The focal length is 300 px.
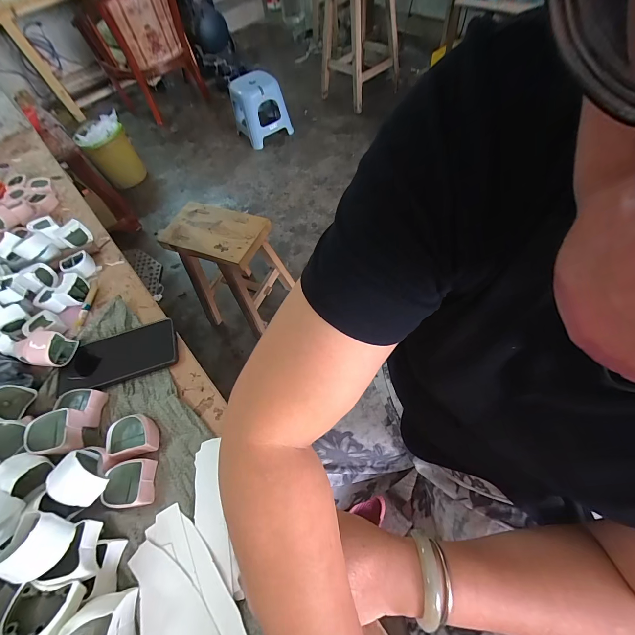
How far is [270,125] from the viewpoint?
1.863 meters

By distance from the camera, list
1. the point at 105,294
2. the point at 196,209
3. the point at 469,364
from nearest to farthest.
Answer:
1. the point at 469,364
2. the point at 105,294
3. the point at 196,209

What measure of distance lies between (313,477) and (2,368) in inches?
18.28

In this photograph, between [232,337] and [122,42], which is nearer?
[232,337]

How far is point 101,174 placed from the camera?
1.838 m

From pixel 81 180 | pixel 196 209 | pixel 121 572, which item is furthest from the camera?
pixel 81 180

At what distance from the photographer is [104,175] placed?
1844 millimetres

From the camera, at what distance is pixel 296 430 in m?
0.215

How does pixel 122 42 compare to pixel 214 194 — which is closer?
pixel 214 194

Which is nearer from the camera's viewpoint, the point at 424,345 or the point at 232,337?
the point at 424,345

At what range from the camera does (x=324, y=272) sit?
20.1cm

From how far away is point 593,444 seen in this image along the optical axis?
0.206 meters

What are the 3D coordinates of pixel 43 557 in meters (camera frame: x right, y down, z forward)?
(-0.238, 0.209, 0.258)

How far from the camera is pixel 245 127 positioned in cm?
201.8

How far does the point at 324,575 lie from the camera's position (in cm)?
19.9

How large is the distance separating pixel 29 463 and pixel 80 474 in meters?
0.065

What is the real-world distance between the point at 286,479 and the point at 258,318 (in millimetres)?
947

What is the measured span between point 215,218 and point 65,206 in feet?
1.273

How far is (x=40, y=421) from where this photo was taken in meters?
0.335

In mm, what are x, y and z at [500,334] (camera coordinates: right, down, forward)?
(127, 12, 206)

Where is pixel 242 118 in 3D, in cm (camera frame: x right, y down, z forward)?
(-49.2, -131.4, 196.1)

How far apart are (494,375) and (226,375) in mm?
1104

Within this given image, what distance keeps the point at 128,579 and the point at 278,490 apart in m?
0.241
